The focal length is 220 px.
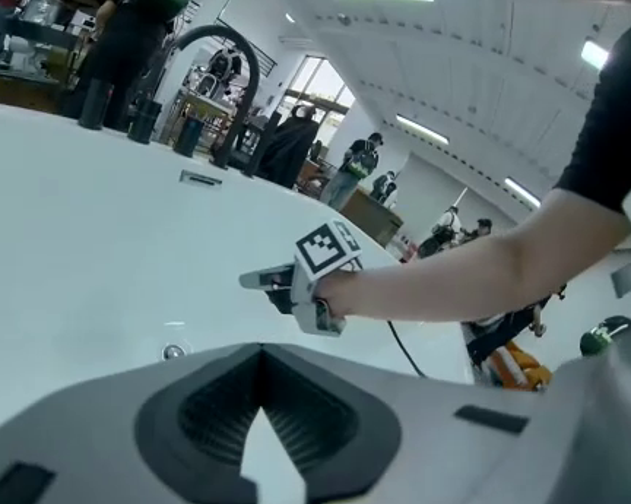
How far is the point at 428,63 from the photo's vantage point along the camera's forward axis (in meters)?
2.397

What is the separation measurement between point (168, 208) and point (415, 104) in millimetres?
4842

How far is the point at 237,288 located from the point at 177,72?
2748 mm

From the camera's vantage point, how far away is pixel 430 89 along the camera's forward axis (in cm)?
299.4

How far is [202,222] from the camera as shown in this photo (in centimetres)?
48.2

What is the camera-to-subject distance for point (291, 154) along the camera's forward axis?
1.549m

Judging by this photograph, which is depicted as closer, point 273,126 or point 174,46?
point 174,46

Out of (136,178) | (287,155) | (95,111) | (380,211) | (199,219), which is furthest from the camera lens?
(380,211)

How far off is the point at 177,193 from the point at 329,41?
414.8 centimetres

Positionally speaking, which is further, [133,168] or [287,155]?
[287,155]

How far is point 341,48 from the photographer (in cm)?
304.0

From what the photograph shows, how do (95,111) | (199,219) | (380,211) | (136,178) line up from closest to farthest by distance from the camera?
(95,111) < (136,178) < (199,219) < (380,211)

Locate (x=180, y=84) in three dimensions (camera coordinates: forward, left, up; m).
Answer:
(1.841, 1.471, 1.994)

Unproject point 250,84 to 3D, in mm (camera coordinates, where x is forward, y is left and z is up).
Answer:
(385, 121, 362)

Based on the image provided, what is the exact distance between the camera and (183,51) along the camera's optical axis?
1638mm

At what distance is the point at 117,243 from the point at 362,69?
15.562ft

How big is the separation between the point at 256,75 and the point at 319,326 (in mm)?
501

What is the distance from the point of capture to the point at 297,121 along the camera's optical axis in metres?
1.662

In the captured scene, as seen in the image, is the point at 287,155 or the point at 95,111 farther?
the point at 287,155

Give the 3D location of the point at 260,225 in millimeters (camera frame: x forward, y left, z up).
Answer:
(635, 160, 78)

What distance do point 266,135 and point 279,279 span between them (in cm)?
38.9

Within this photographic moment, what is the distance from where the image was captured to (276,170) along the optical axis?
1.565 m

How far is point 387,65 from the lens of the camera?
293.4cm
